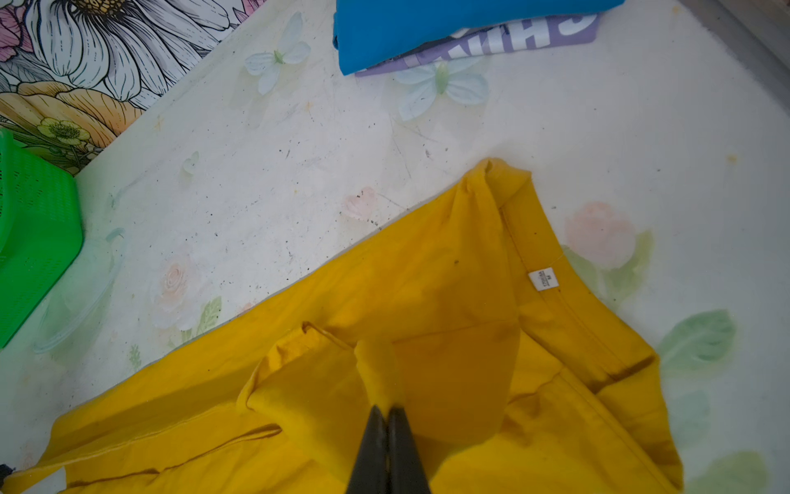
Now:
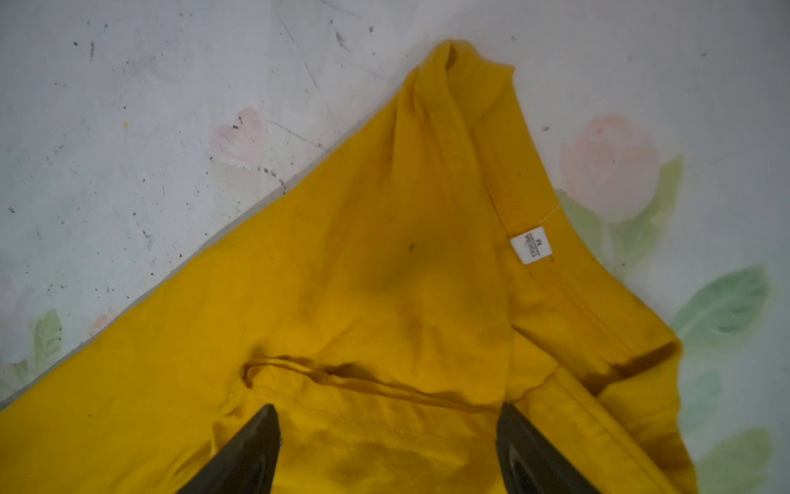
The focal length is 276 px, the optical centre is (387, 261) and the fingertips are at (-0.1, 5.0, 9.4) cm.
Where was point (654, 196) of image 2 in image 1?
[633, 254]
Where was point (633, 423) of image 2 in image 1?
[628, 422]
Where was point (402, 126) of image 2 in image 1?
[458, 199]
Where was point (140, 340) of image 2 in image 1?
[267, 317]
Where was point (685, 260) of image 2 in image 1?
[663, 300]
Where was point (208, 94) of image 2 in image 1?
[346, 178]
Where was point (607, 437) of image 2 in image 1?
[601, 421]
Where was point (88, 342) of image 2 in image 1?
[233, 320]
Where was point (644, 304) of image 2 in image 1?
[631, 329]
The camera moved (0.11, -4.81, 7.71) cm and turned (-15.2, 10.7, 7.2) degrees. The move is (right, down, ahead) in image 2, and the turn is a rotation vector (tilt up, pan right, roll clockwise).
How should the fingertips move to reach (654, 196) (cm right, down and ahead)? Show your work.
In image 1: (633, 254)
Lens distortion: small
With the camera's turn undone = (633, 254) rotated by (15.2, -10.7, -7.2) degrees = (556, 159)
Disparity in x = 556 - 654 = -98 px
Pixels from centre = 556 - 387 = 169 px
Depth = (focal length × move right - pixels from centre × move ahead) / disparity = (276 × 0.11 - 169 × 7.71) / (-98) = (30.36 - 1302.99) / (-98) = -1272.63 / (-98) = 13.0 cm
Right of the camera ≈ 12.6 cm
Down from the camera ≈ -2.9 cm
Offset = (right, down, depth) - fingertips = (12.6, -2.9, 13.0) - (-0.1, 5.0, 9.4) = (12.7, -7.9, 3.6) cm
Between the fingers? no
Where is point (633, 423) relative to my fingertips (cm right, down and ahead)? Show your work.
In image 1: (628, 422)
Lens distortion: small
With the camera's turn undone = (628, 422) rotated by (15.2, -10.7, -7.2) degrees = (543, 301)
Disparity in y = 301 - 423 = -122 px
Pixels from centre = 301 - 261 = 40 px
Depth = (focal length × move down - pixels from centre × move ahead) / disparity = (276 × (-4.81) - 40 × 7.71) / (-122) = (-1327.56 - 308.4) / (-122) = -1635.96 / (-122) = 13.4 cm
Right of the camera ≈ 12.0 cm
Down from the camera ≈ 7.3 cm
Offset = (right, down, depth) - fingertips = (12.0, 7.3, 13.4) - (-0.1, 5.0, 9.4) = (12.1, 2.3, 4.0) cm
Between the fingers? no
